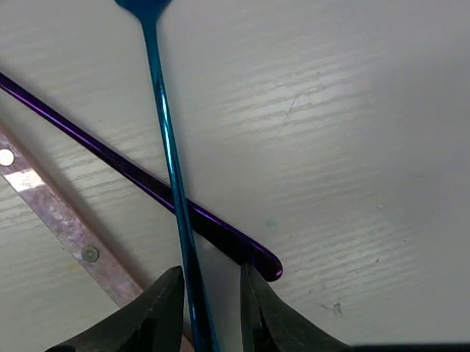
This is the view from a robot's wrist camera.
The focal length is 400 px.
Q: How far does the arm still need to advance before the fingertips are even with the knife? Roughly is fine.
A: 0.03 m
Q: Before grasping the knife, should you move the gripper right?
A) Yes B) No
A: B
